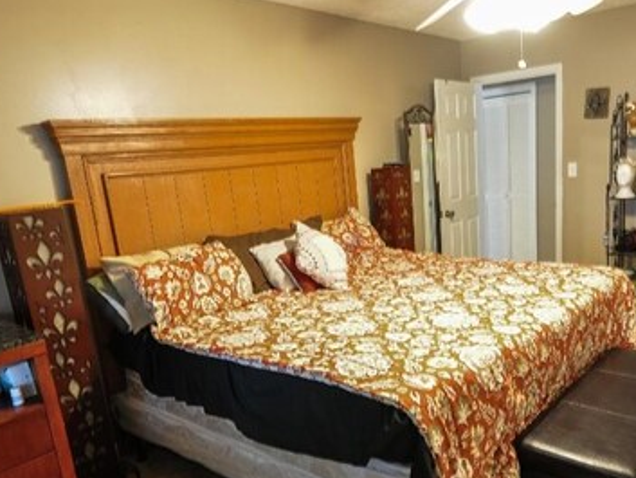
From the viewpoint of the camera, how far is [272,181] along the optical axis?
3.63m

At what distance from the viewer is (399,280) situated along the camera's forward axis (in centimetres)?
306

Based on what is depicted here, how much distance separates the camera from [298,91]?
12.6 ft

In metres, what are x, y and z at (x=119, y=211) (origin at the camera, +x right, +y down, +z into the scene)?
(-0.98, -0.12, 2.98)

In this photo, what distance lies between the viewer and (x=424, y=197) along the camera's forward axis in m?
4.49

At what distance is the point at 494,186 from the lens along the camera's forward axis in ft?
19.0

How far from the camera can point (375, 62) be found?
4.33m

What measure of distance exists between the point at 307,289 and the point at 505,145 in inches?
139

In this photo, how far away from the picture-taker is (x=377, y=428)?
1.62 metres

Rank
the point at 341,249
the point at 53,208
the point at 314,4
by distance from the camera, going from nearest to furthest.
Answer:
the point at 53,208
the point at 341,249
the point at 314,4

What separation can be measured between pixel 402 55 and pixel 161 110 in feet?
7.05

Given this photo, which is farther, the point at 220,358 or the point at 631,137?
the point at 631,137

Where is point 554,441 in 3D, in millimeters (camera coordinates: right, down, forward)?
(795, 678, 1774)

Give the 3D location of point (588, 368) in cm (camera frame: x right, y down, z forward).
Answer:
(120, 57, 235)

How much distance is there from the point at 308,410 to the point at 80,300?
4.01ft

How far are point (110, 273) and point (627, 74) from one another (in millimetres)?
3849

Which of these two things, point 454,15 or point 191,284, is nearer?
point 191,284

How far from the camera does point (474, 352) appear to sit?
6.08 feet

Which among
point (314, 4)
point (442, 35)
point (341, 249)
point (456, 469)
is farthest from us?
point (442, 35)

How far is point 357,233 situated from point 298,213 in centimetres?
41

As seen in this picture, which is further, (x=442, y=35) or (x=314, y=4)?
(x=442, y=35)

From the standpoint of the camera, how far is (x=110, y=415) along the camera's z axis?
2620 millimetres

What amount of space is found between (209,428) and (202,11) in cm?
229
